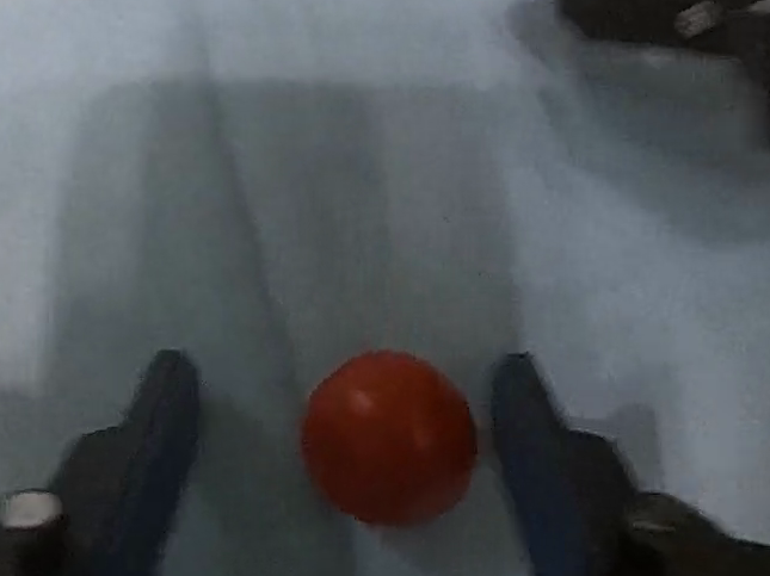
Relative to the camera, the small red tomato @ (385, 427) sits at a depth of ten centimetres.
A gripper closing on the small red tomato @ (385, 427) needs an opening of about three centimetres.
